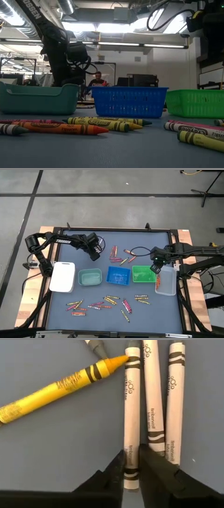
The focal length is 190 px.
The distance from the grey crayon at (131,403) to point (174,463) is 0.040 m.
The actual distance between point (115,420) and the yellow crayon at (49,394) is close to 0.039 m.
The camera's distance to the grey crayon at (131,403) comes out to 0.101 m.
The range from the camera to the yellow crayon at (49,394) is 0.102 m.
